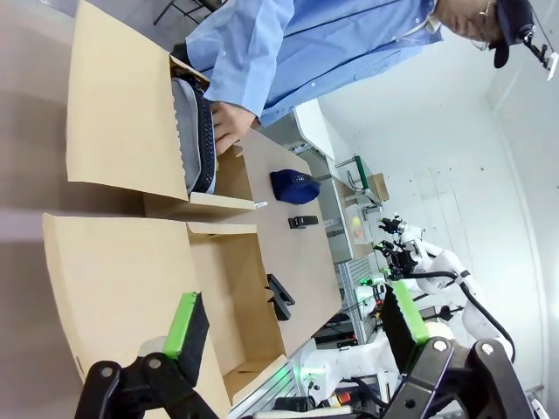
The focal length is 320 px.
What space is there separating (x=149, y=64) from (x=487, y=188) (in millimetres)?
3507

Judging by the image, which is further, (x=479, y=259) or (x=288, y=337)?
(x=479, y=259)

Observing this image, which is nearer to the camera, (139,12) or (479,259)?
(139,12)

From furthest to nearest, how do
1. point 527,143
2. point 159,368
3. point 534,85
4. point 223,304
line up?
point 527,143
point 534,85
point 223,304
point 159,368

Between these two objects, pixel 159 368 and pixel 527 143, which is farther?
pixel 527 143

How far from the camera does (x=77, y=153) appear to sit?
0.232 m

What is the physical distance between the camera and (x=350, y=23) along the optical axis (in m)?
0.608

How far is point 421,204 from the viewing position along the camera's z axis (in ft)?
10.570

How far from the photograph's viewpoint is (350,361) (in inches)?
37.44

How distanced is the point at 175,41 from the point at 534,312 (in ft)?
13.728

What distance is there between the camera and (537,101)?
2137 millimetres

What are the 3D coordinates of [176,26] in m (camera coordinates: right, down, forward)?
(-0.814, -1.488, 2.115)

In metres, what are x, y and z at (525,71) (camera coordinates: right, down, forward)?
(2.385, -1.388, 2.167)

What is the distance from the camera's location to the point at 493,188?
287.5 cm

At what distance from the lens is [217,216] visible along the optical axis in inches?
21.36

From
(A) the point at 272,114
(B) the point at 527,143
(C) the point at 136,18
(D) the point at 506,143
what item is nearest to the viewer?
(A) the point at 272,114

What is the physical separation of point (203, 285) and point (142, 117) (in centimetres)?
28.8

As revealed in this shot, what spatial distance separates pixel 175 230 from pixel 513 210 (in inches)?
138.79

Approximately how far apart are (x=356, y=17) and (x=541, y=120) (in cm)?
281.7

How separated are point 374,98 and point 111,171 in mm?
3214

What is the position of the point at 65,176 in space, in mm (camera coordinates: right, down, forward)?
(-260, -45, 321)

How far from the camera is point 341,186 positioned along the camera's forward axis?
7.378 ft

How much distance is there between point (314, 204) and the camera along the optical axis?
119.8cm
